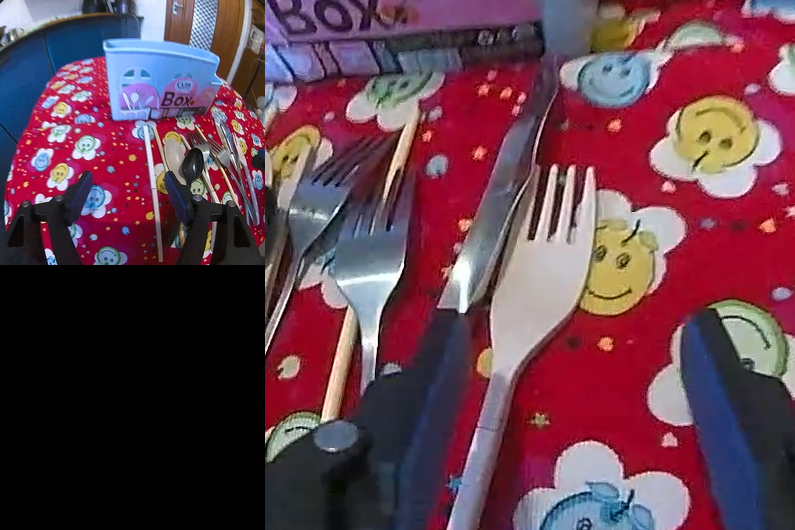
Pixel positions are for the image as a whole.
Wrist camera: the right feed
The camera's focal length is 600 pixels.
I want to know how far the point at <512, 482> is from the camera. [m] approximately 0.141 m
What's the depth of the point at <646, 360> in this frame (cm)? approximately 14.7 cm
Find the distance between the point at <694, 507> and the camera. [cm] approximately 12.6 cm
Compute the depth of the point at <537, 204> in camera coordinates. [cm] approximately 17.8 cm
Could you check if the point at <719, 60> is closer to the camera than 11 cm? no
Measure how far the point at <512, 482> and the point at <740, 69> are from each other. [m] approximately 0.146 m
